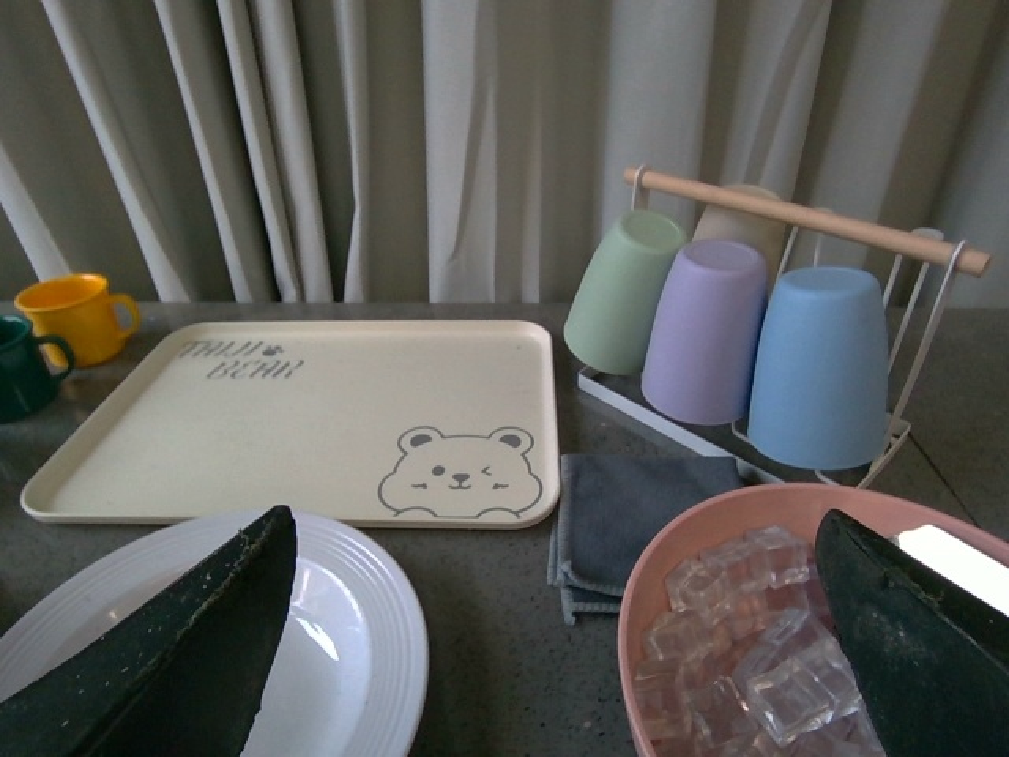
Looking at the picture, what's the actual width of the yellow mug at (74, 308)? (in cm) 7.0
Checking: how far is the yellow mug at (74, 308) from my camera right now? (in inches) 22.2
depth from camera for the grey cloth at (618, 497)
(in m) 0.412
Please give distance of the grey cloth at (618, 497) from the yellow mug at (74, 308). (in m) 0.509
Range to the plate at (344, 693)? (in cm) 31.3
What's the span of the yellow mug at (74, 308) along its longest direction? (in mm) 99
